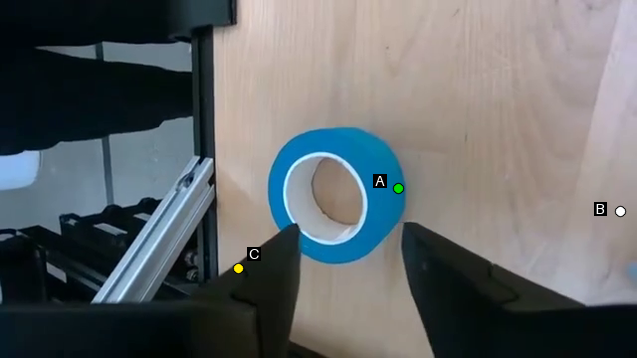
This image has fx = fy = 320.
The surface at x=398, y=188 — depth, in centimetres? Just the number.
14.3
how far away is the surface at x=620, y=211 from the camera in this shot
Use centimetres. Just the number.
11.3
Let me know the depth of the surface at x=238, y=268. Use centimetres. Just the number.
7.3
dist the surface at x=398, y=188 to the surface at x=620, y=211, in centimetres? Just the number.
7.8
